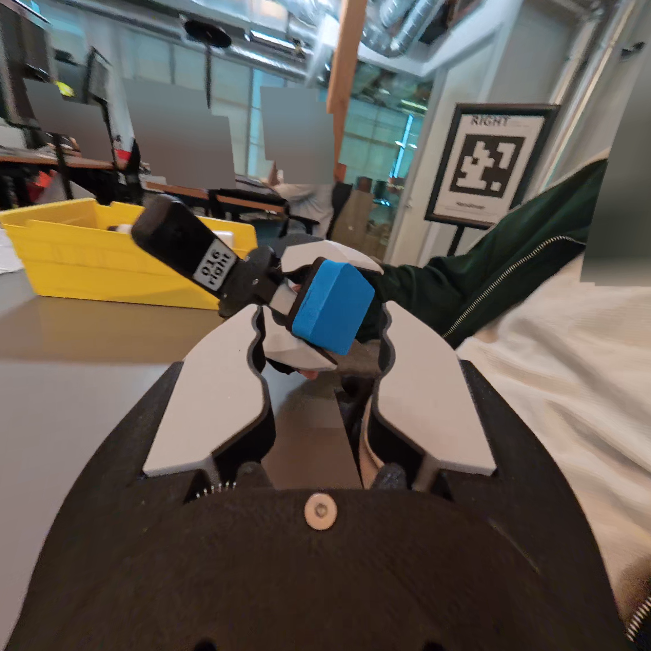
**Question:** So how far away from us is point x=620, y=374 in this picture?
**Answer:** about 19.5 cm

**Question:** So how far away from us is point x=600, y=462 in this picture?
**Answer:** about 18.5 cm

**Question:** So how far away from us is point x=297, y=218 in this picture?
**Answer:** about 196.4 cm

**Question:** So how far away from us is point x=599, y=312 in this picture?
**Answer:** about 22.3 cm

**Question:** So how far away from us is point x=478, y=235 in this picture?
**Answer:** about 271.7 cm

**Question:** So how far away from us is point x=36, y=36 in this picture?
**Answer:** about 85.4 cm

